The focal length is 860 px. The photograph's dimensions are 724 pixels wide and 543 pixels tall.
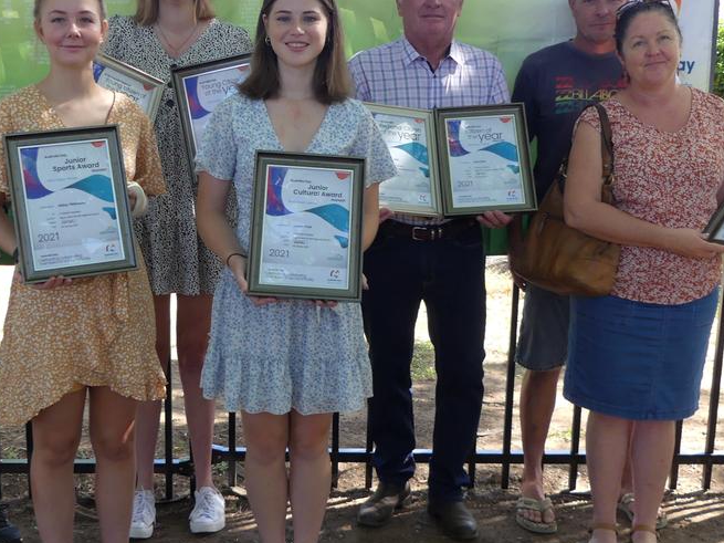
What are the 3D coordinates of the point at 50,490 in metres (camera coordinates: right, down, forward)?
(-1.12, 0.79, 3.00)

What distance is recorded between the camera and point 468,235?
3.74 m

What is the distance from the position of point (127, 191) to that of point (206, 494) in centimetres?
175

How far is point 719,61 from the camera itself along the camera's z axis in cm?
1182

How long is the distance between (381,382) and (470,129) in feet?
3.87

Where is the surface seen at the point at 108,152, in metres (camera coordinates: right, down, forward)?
(-0.84, -0.40, 2.80)

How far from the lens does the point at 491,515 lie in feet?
13.8

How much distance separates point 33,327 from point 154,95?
107 centimetres

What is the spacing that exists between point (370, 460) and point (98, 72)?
7.44 feet

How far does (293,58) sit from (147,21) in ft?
3.19

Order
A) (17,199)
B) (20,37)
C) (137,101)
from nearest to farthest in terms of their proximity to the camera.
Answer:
(17,199), (137,101), (20,37)

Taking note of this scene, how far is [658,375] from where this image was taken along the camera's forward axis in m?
3.51

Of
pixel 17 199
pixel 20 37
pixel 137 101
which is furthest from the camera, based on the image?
pixel 20 37

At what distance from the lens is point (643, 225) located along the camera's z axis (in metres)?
3.36

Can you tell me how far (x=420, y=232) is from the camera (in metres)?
3.66

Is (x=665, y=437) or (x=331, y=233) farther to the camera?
(x=665, y=437)

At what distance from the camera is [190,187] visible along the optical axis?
11.9 feet

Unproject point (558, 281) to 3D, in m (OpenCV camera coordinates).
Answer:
(0.80, 0.04, 3.56)

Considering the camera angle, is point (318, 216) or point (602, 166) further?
point (602, 166)

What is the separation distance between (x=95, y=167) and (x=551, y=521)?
263 cm

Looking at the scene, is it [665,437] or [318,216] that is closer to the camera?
[318,216]

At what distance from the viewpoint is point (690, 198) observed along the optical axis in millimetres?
3428

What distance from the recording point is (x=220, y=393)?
10.2 ft
